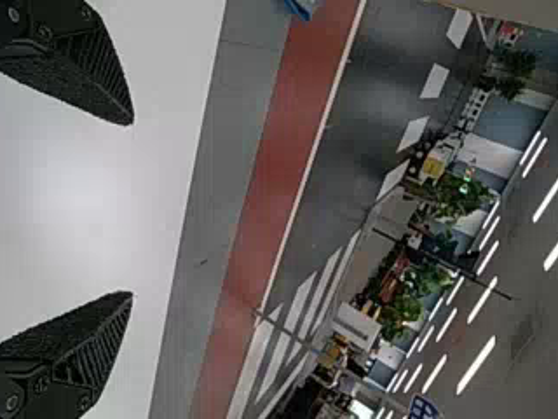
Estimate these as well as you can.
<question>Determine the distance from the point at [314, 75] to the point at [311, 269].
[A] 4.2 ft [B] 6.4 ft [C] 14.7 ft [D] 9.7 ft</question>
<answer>D</answer>
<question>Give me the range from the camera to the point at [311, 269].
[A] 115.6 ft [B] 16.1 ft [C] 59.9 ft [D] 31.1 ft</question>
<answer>B</answer>
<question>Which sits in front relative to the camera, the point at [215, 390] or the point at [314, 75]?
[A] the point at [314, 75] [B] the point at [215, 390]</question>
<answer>A</answer>
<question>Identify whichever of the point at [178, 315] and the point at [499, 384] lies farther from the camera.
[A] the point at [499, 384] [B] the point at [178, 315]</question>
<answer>A</answer>
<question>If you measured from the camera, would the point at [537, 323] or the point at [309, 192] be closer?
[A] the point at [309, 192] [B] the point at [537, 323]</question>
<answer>A</answer>
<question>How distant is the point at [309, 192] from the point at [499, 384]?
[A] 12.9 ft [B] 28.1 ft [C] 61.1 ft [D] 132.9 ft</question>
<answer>A</answer>
